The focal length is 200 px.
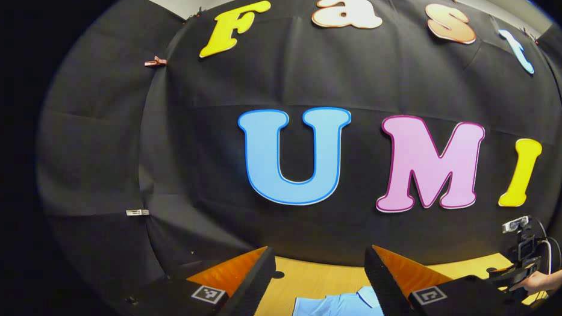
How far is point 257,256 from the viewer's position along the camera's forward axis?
12.6 centimetres

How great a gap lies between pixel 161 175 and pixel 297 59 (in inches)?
27.96

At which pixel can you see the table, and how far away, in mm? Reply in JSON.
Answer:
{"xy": [304, 279], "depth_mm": 536}

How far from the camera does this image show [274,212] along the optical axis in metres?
0.592

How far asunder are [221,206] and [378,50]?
2.534 feet

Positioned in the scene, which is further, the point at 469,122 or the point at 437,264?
the point at 437,264

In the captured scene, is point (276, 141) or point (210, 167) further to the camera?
point (210, 167)

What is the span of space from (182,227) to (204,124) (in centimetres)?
46.3

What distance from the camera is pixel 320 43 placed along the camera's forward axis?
48.5 cm

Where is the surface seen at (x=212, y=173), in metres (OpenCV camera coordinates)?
(-0.241, 0.059, 0.645)

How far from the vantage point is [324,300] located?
40.9 centimetres

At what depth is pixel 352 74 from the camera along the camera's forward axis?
1.517 feet

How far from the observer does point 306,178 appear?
530 millimetres

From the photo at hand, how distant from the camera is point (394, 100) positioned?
42.9 cm

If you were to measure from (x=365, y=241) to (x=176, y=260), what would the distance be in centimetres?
77.2

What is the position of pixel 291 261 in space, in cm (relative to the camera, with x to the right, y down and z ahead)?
(2.2, 45.9, 65.7)

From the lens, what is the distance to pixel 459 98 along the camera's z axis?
1.132 ft

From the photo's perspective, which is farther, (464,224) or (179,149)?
(179,149)
